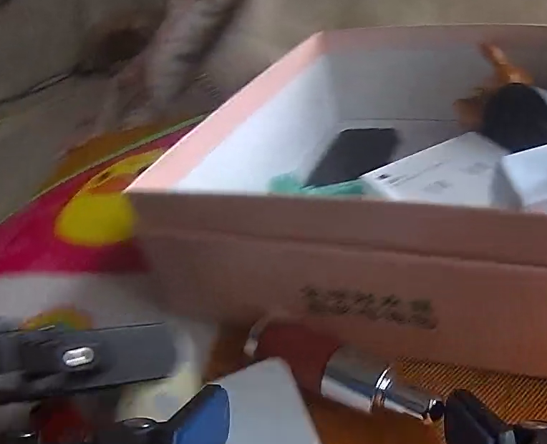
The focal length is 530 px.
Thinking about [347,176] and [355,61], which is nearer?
[347,176]

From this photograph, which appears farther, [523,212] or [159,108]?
[159,108]

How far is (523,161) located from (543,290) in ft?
0.13

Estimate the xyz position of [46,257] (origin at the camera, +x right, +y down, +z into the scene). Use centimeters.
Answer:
(-14.7, 2.0, 32.4)

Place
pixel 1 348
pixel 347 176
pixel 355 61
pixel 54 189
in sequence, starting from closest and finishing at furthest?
pixel 1 348 < pixel 347 176 < pixel 355 61 < pixel 54 189

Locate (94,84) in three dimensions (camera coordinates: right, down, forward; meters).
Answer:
(-0.352, -0.273, 0.986)

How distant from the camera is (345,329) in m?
0.20

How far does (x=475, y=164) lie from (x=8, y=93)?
4.317 feet

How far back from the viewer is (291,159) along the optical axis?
31.6 centimetres

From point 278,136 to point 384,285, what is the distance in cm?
15.3

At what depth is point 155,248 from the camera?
22.2 centimetres

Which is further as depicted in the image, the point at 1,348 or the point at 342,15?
the point at 342,15

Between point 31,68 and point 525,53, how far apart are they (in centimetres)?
122.1

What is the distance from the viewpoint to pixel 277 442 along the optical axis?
13.4 cm

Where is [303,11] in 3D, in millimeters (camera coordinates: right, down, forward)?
(22, -177, 425)

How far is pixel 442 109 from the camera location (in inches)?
12.65

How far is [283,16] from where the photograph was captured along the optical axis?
1.403 feet

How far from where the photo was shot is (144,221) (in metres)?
0.21

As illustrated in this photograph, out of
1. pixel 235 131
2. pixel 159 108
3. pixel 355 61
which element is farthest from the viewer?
pixel 159 108

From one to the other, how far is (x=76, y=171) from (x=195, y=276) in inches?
11.05

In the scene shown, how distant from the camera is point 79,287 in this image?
11.36 inches

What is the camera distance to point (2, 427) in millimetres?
212

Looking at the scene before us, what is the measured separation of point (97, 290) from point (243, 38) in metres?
0.25
